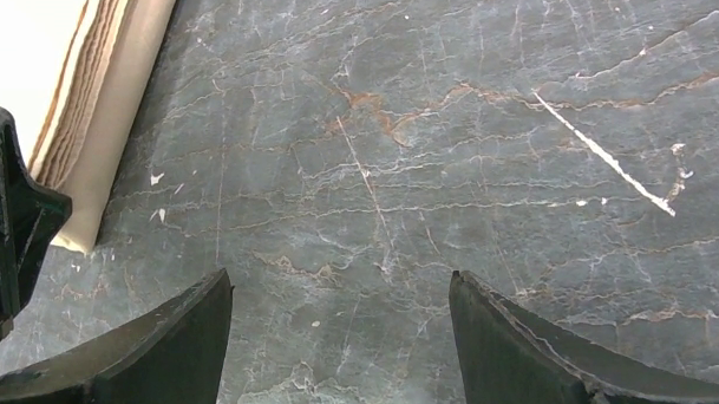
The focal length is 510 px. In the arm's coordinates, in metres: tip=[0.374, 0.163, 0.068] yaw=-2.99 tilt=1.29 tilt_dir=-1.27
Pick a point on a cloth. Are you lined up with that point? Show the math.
Cloth: pixel (60, 43)
Going straight down, the gripper lands at: (411, 313)
Gap right in the picture ≈ -0.185 m
Gap up in the picture ≈ 0.164 m
Picture right, in the arm's axes = (cos(yaw), sin(yaw)) = (cos(-2.99), sin(-2.99)) = (-0.989, -0.151)
Picture up, in the arm's axes = (-sin(yaw), cos(yaw)) = (0.151, -0.989)
Move = gap right × picture right + gap up × picture up = -0.185 × (-0.989, -0.151) + 0.164 × (0.151, -0.989) = (0.208, -0.134) m
Target = tip + move = (0.374, 0.163) + (0.208, -0.134) = (0.582, 0.029) m
Distance to move = √(0.208² + (-0.134)²) = 0.247 m
Lined up (within 0.02 m)? 0.247 ≥ 0.02, so no
